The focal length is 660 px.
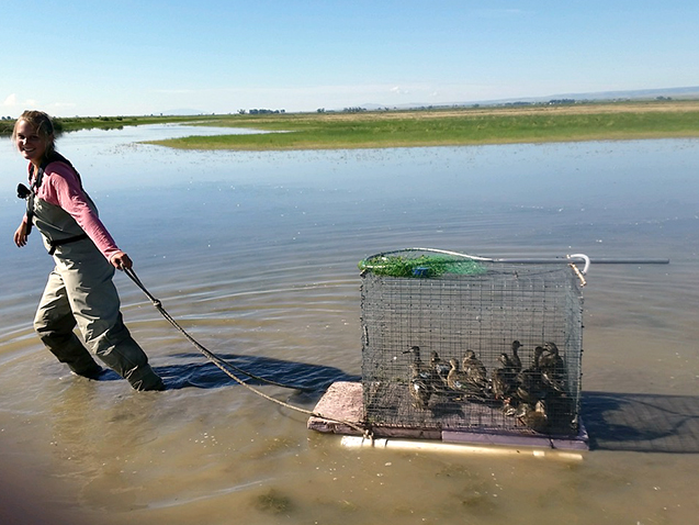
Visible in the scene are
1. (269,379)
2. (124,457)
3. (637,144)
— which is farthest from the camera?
(637,144)

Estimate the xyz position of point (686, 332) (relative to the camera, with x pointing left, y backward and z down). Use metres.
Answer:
(-3.96, -7.77, 0.82)

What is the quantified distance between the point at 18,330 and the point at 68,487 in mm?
4317

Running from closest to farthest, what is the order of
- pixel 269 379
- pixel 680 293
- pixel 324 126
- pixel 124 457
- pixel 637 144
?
pixel 124 457, pixel 269 379, pixel 680 293, pixel 637 144, pixel 324 126

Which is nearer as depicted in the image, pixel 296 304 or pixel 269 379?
pixel 269 379

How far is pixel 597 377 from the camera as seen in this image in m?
6.73

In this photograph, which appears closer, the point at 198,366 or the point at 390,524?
the point at 390,524

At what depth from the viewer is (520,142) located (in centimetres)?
3574

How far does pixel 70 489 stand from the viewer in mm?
5102

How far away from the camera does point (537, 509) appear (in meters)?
4.59

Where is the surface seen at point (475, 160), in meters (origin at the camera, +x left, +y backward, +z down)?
(-5.29, -27.61, -4.26)

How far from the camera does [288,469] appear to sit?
5227 mm

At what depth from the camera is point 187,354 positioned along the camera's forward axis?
7.90m

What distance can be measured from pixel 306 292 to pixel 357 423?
14.9ft

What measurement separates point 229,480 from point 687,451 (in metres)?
3.63

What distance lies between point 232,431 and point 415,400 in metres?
1.68

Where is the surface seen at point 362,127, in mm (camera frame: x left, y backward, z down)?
(-1046, -52377, -10713)

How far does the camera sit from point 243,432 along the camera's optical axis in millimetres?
5901

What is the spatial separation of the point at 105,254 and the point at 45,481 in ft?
6.24

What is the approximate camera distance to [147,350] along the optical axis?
803cm

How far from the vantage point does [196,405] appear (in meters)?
6.46

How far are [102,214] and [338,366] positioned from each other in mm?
12753

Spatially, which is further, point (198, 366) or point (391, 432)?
point (198, 366)
